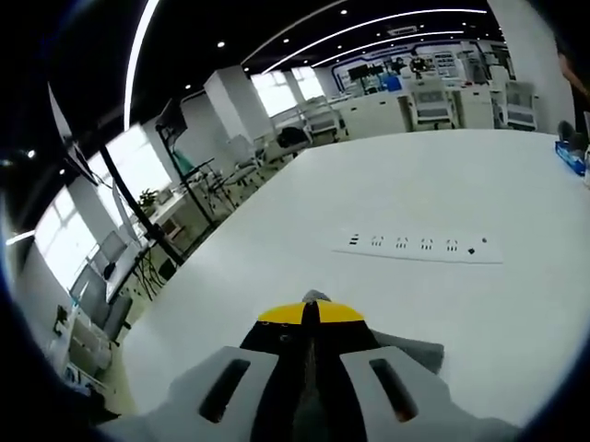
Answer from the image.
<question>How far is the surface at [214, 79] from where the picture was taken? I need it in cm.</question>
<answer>Somewhere near 324.8 cm.</answer>
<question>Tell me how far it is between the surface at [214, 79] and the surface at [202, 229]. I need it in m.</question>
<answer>About 3.314 m.</answer>
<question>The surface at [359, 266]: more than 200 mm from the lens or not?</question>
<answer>Yes.</answer>
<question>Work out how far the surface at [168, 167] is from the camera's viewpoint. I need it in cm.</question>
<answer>Depth: 359.3 cm.</answer>
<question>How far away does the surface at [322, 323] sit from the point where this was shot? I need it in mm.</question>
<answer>Around 86 mm.</answer>
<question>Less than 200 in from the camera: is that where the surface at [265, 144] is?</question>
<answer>Yes.</answer>
